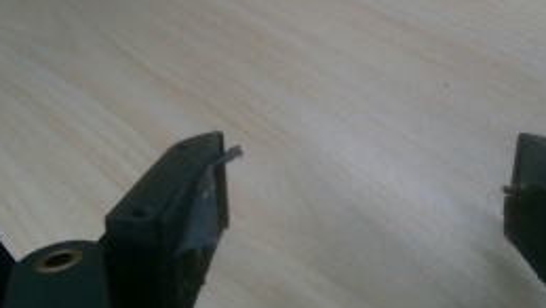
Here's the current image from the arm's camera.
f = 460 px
From where the camera sits, does the point at column 525, row 15 lie nearer than the point at column 144, row 77? True or false? True
closer one? the point at column 283, row 197 / the point at column 26, row 77 The point at column 283, row 197
Looking at this photo, what's the depth of the point at column 530, row 58? 0.134 m
depth from camera for the point at column 239, row 102 0.159 m
Next, the distance between the point at column 283, row 197 and the point at column 530, row 58. 0.089 m
What distance is the point at column 1, row 243 from the camera at? 0.163 m
what is distance between the point at column 239, row 102 and the point at column 144, row 77 0.042 m
